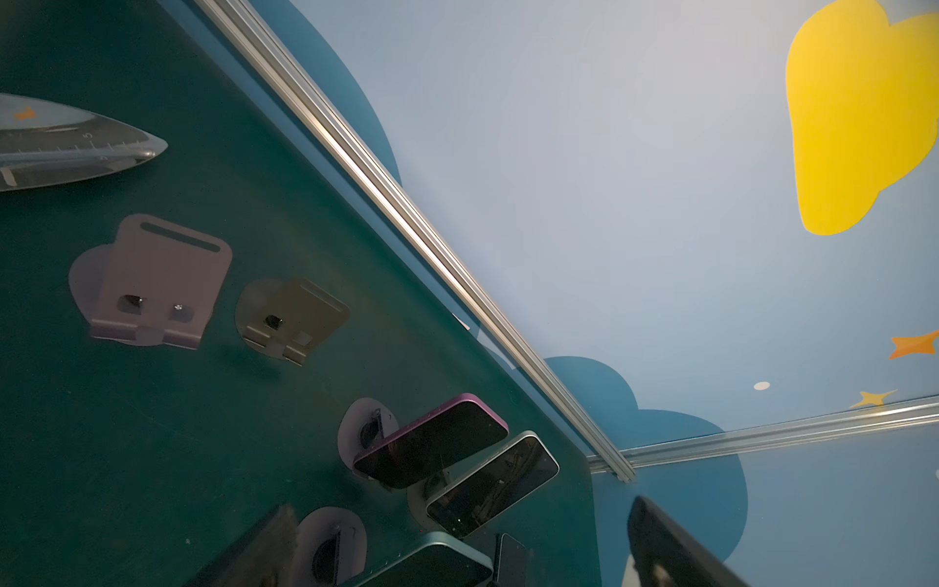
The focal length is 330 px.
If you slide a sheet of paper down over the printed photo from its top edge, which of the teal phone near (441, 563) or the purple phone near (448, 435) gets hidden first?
the purple phone
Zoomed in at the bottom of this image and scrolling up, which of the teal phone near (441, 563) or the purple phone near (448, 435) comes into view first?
the teal phone
